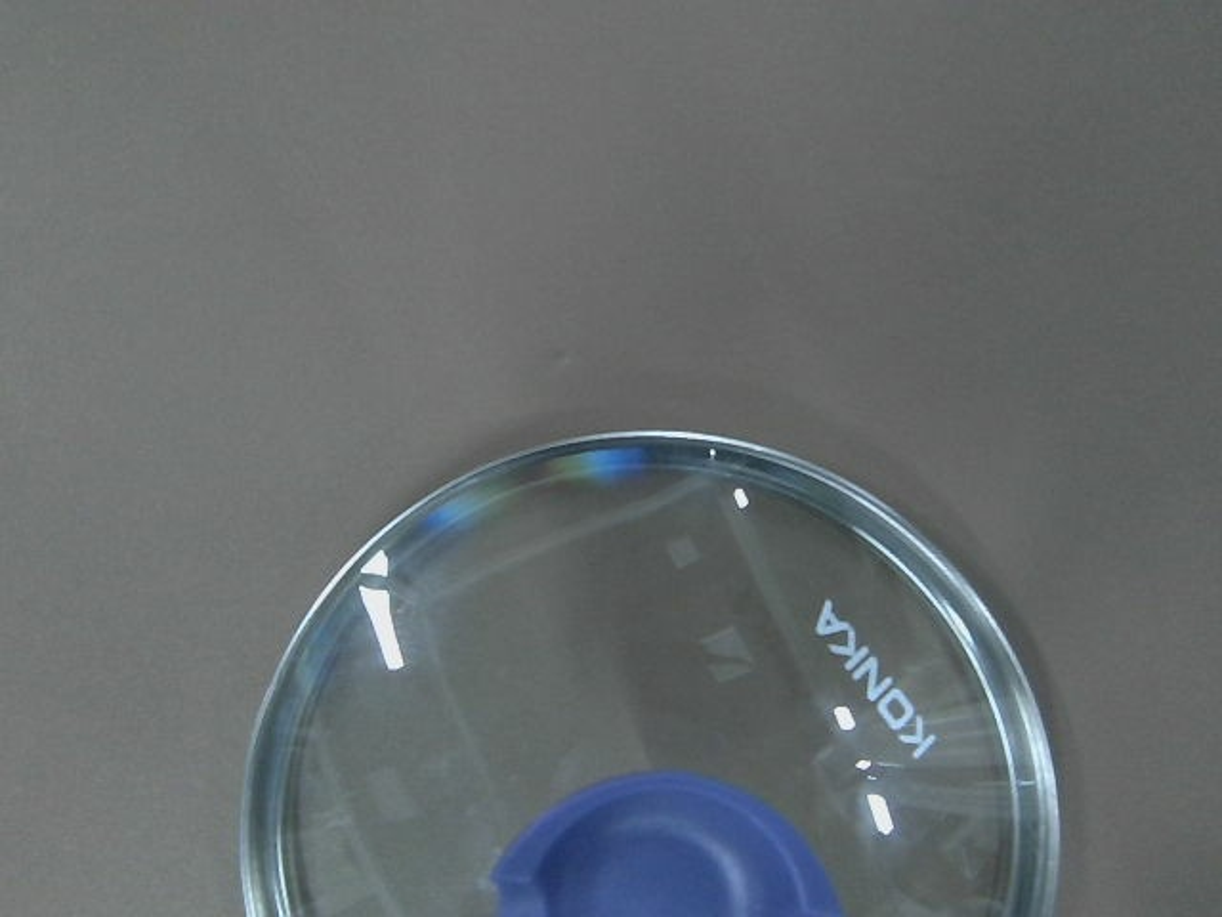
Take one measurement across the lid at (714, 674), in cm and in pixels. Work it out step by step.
Physical span: about 17.0 cm
Edges: (275, 674), (1026, 674)
Apparent span = 1026 - 275 = 751 px
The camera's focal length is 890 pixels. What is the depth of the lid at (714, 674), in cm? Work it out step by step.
Depth = focal length * physical span / apparent span = 890 * 17.0 / 751 = 20.1 cm
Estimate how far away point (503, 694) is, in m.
0.201
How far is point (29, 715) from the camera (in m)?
0.204
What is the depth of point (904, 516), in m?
0.203
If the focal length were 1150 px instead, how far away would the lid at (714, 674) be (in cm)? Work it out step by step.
Depth = focal length * physical span / apparent span = 1150 * 17.0 / 751 = 26.0 cm
